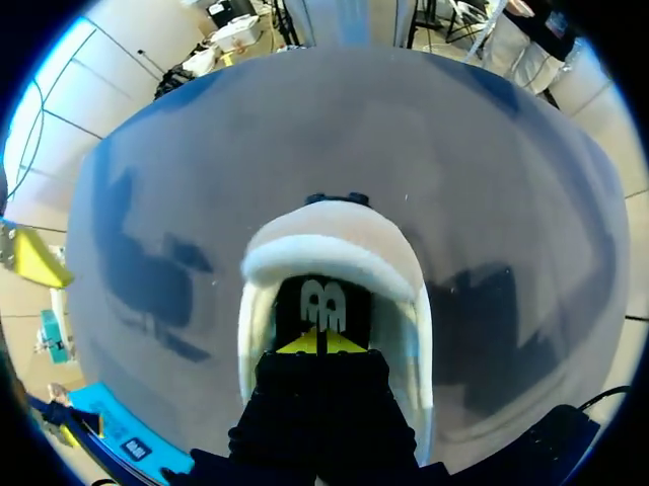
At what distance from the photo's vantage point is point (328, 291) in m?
0.119

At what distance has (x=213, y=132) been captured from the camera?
19.7cm

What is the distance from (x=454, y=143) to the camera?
0.514ft

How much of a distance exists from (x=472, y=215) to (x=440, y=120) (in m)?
0.098

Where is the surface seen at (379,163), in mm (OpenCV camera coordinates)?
(48, -71, 166)

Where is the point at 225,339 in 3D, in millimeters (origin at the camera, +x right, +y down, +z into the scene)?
(-92, 87, 175)

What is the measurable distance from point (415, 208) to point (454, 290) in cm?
7.5

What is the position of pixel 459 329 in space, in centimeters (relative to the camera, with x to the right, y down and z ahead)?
(11.6, 6.9, 14.5)

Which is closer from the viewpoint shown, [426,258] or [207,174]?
[426,258]

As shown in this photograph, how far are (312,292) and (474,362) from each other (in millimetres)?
166

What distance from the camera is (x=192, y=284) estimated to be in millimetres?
185

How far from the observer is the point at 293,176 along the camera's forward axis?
0.176 m

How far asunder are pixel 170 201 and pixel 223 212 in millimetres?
85

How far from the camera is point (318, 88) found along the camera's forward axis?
7.16 inches

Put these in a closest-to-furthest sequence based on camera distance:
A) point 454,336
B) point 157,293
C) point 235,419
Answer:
point 454,336 → point 235,419 → point 157,293

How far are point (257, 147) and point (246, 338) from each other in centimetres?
17.3

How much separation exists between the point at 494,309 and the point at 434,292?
0.224ft

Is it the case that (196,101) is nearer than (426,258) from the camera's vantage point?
No

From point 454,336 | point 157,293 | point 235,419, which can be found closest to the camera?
point 454,336

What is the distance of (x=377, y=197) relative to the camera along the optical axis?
0.164 meters

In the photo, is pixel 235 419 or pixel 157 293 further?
pixel 157 293

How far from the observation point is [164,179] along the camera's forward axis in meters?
0.204

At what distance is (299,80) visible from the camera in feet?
0.613
